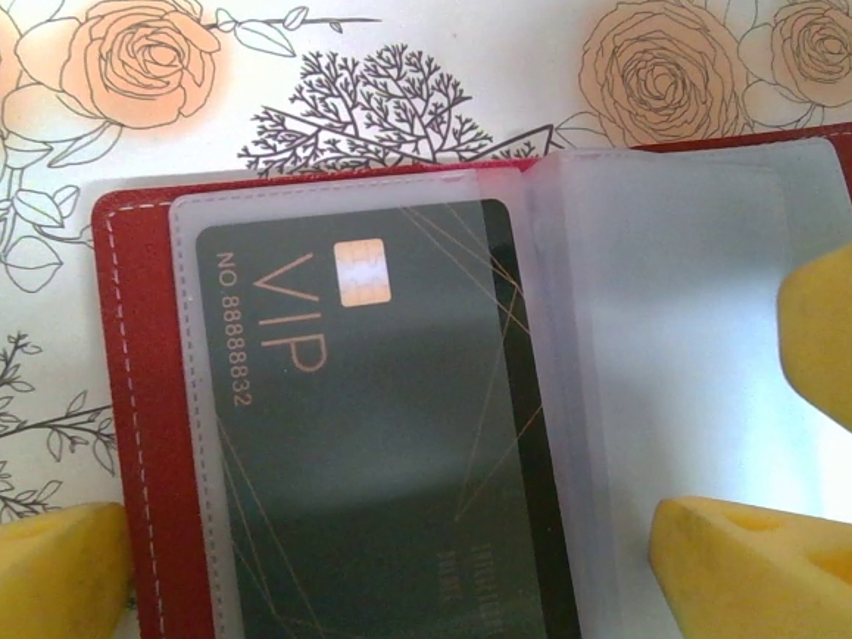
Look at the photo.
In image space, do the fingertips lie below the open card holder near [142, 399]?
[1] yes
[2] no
1

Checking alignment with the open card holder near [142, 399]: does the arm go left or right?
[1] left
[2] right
1

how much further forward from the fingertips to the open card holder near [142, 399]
0.6 cm

